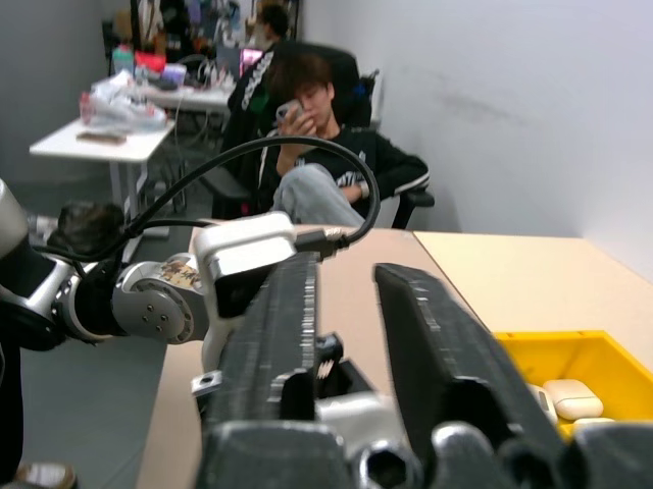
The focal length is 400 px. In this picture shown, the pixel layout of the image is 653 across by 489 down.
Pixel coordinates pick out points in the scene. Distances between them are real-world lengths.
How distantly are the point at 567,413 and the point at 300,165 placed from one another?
0.783m

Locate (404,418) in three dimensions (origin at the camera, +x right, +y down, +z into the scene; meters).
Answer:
(0.017, 0.036, 0.081)

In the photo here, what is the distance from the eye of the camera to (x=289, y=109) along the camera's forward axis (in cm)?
116.5

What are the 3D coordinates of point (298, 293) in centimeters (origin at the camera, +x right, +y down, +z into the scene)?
(-0.4, 0.9, 7.3)

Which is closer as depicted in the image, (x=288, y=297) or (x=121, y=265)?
(x=288, y=297)

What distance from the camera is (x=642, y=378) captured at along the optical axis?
0.371 m

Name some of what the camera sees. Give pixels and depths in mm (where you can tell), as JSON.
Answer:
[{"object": "seated person", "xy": [305, 129]}, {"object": "cluttered desk", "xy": [103, 126], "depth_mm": 1478}]

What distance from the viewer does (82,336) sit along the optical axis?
12.49 inches

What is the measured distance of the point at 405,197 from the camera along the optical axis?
125.7 centimetres

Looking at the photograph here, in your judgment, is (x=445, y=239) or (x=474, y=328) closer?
(x=474, y=328)

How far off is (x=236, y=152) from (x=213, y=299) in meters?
0.126

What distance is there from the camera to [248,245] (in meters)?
0.196

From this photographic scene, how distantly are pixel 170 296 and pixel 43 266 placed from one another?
0.118 m

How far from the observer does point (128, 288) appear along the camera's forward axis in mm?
294

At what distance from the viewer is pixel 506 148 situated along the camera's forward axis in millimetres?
1038

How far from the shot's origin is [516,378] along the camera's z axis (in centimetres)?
6.1

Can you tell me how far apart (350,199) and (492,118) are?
449mm

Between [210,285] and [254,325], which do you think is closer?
[254,325]
